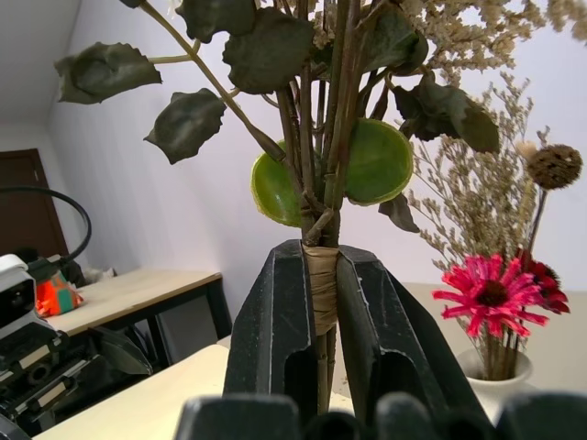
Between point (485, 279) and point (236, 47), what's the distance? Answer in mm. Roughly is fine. 215
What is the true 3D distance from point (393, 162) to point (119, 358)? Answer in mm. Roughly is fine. 251
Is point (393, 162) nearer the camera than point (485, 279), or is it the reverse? point (393, 162)
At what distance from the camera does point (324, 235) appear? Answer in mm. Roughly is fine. 100
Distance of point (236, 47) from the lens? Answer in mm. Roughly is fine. 91
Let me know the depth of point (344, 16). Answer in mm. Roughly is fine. 90
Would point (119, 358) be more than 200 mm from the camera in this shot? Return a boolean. true
